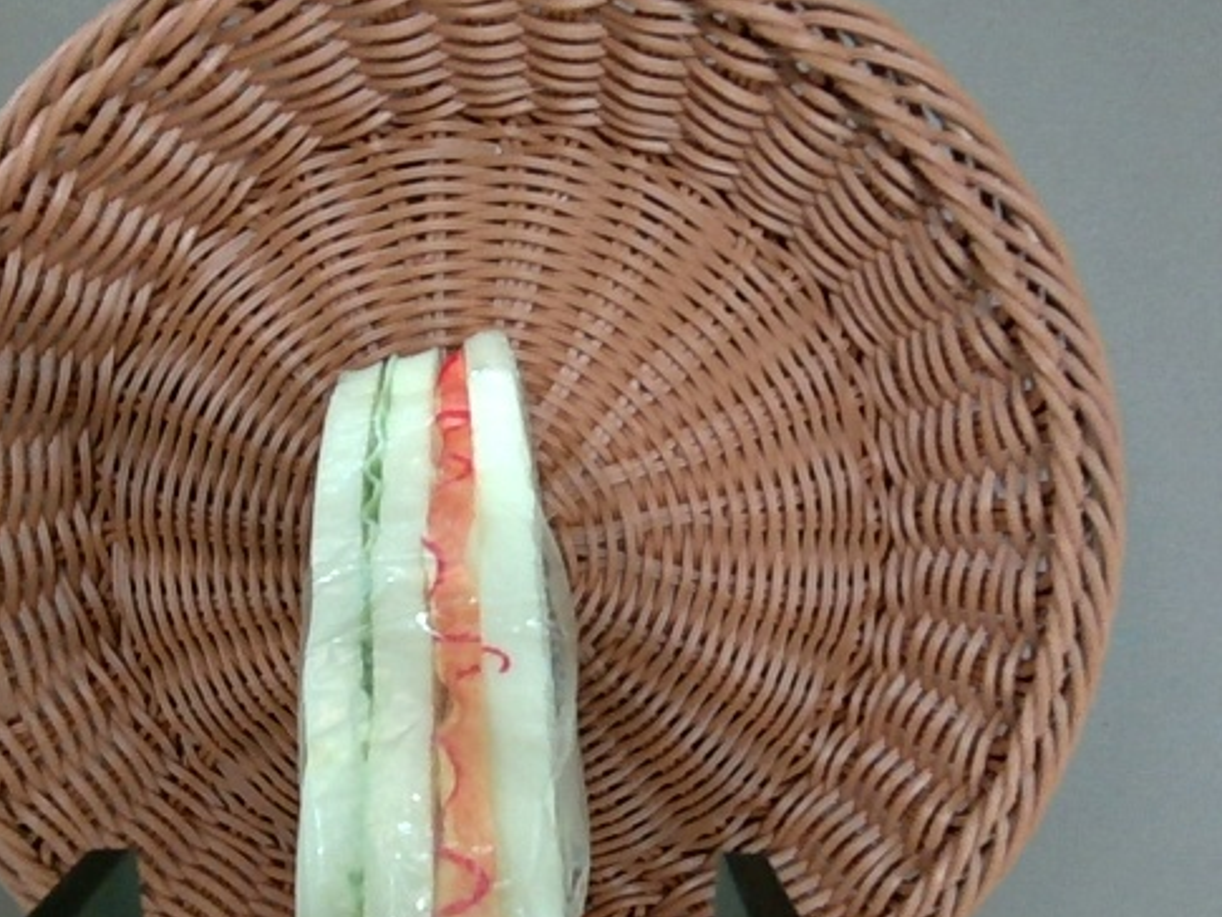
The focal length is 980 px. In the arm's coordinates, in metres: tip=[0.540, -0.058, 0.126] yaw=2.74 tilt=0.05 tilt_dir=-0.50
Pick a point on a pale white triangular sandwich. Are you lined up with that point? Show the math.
Pale white triangular sandwich: at (439, 716)
Going straight down, the gripper lands at: (442, 838)
Gap right in the image ≈ -0.002 m
Gap up in the image ≈ 0.018 m
Image right, in the arm's axes = (cos(yaw), sin(yaw)) = (cos(2.74), sin(2.74)) = (-0.920, 0.391)
Image up, in the arm's axes = (-sin(yaw), cos(yaw)) = (-0.391, -0.920)
Move = gap right × image right + gap up × image up = -0.002 × (-0.920, 0.391) + 0.018 × (-0.391, -0.920) = (-0.005, -0.017) m
Goal = tip + move = (0.540, -0.058) + (-0.005, -0.017) = (0.535, -0.075) m
Distance to move = √((-0.005)² + (-0.017)²) = 0.018 m
Lined up (within 0.02 m)? 0.018 < 0.02, so yes
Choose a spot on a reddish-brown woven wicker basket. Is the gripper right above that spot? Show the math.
Reddish-brown woven wicker basket: at (832, 442)
Going straight down, the gripper lands at: (442, 838)
Gap right in the image ≈ 0.093 m
Gap up in the image ≈ 0.065 m
Image right, in the arm's axes = (cos(yaw), sin(yaw)) = (cos(2.74), sin(2.74)) = (-0.920, 0.391)
Image up, in the arm's axes = (-sin(yaw), cos(yaw)) = (-0.391, -0.920)
Move = gap right × image right + gap up × image up = 0.093 × (-0.920, 0.391) + 0.065 × (-0.391, -0.920) = (-0.111, -0.023) m
Goal = tip + move = (0.540, -0.058) + (-0.111, -0.023) = (0.429, -0.081) m
Distance to move = √((-0.111)² + (-0.023)²) = 0.113 m
Lined up (within 0.02 m)? 0.113 ≥ 0.02, so no
